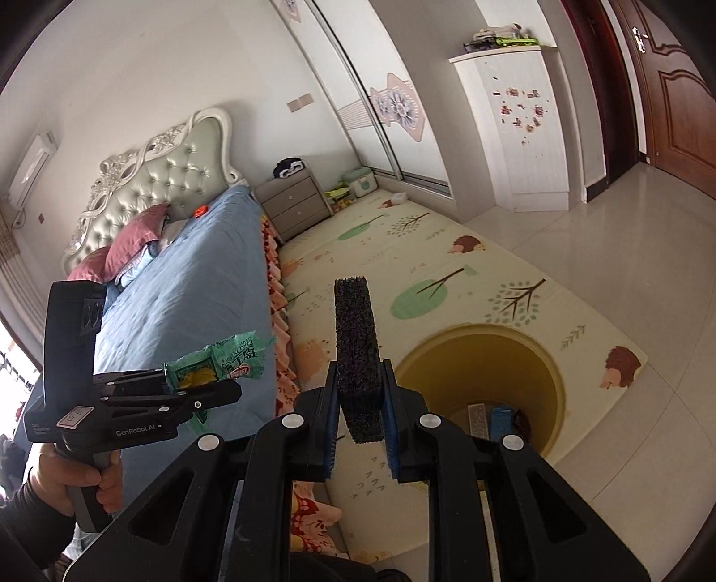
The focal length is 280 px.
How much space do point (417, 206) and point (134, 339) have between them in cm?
145.8

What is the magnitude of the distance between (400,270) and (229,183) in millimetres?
1510

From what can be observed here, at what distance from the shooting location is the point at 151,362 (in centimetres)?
31.4

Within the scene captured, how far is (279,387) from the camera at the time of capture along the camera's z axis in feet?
2.17

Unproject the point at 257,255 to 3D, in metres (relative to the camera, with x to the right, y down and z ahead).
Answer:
(-0.409, -0.188, 1.078)

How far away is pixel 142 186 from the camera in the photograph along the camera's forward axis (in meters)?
1.52

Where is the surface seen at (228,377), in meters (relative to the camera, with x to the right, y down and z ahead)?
(-0.101, 0.060, 0.193)

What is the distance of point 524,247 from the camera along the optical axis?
893 mm

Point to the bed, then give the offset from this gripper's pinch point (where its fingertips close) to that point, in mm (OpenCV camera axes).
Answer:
(189, 287), offset (-370, -66, 395)

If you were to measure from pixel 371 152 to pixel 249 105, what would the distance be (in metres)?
1.03

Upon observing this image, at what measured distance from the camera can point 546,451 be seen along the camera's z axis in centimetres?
24.2

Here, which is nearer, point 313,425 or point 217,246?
point 313,425

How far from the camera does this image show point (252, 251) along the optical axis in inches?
41.29

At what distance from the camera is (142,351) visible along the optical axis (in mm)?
350

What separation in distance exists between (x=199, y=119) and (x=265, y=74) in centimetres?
60.1

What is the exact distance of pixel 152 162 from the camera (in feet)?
4.81

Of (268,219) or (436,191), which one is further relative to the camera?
(268,219)

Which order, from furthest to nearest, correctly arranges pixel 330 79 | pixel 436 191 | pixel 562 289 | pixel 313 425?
pixel 330 79 → pixel 436 191 → pixel 562 289 → pixel 313 425
